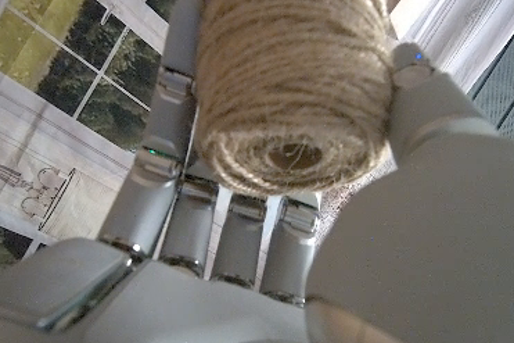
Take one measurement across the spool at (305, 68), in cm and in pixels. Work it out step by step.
Physical size ≈ 5.5 cm
Opposite edges: (198, 72), (391, 66)
Size in pixels = sqrt((391 - 198)^2 + (72 - 66)^2) = 193 px
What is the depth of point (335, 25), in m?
0.082
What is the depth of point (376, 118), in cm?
8.5
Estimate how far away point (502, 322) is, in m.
0.043
